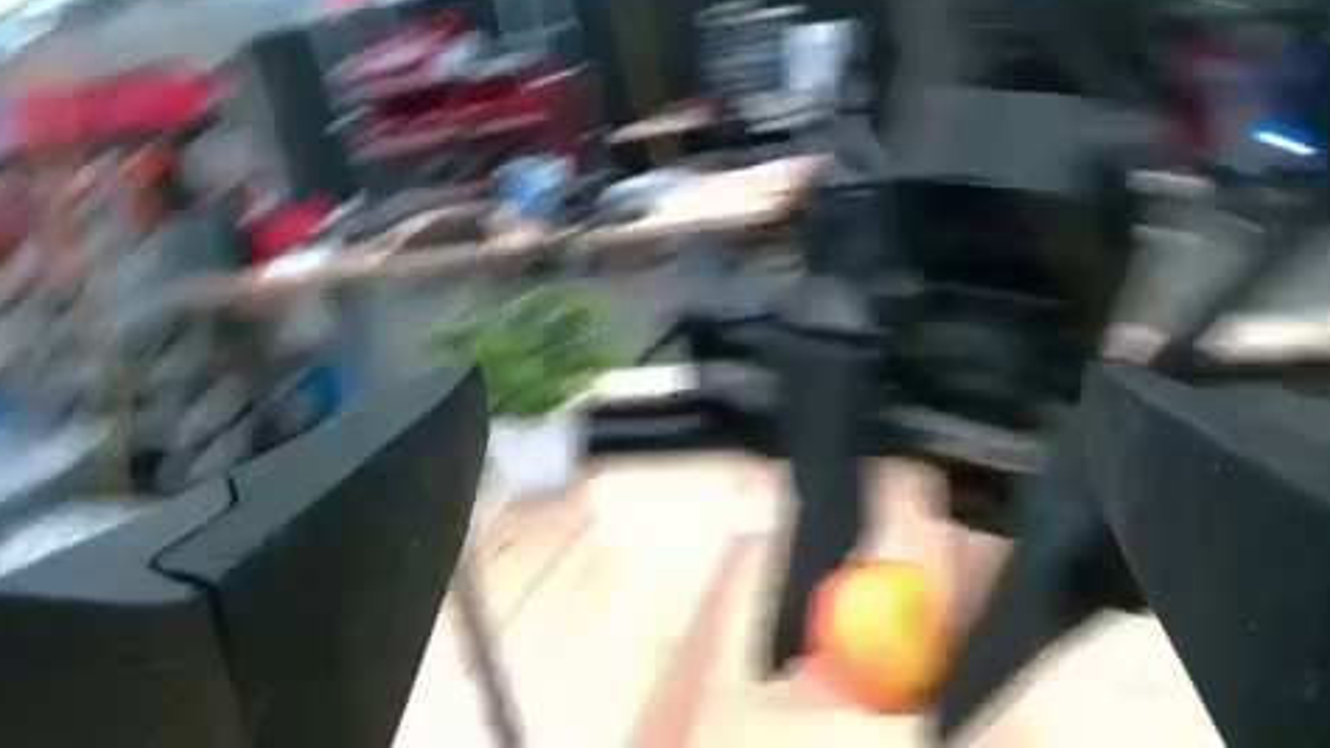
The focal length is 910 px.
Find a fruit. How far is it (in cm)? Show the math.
Pixel: (877, 626)
Opposite edges: (810, 637), (947, 637)
Size in pixels = 947 − 810 = 137 px
Actual size ≈ 2.8 cm
Depth = focal length × actual size / size in pixels = 910 × 2.8 / 137 = 18.6 cm
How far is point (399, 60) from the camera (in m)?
4.702
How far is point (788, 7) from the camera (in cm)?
451.8
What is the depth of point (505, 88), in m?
4.715
